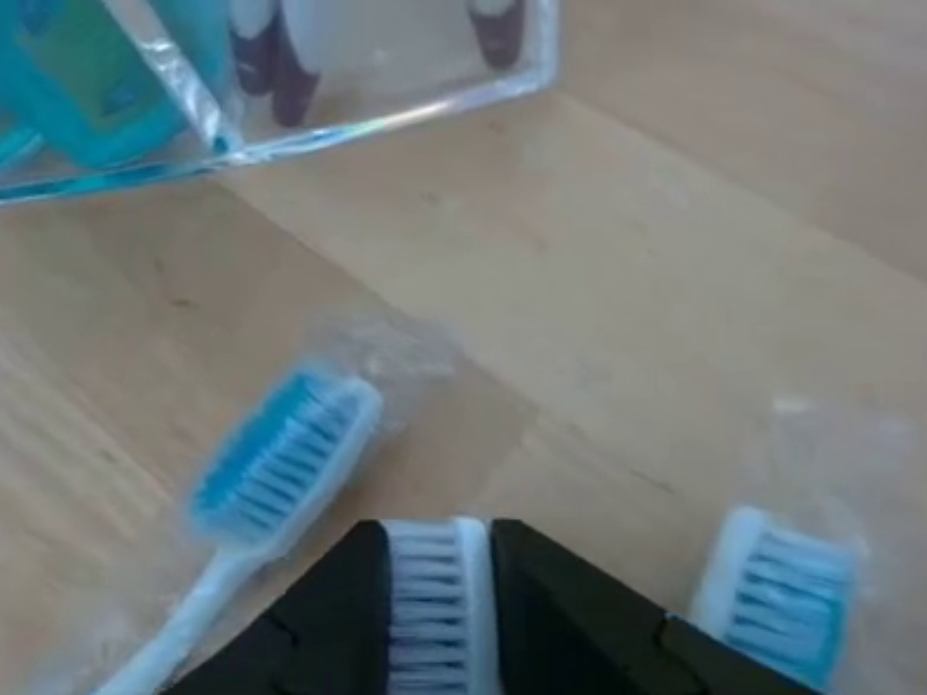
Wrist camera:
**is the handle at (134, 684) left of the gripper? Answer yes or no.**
yes

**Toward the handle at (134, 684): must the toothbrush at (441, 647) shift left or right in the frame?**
left

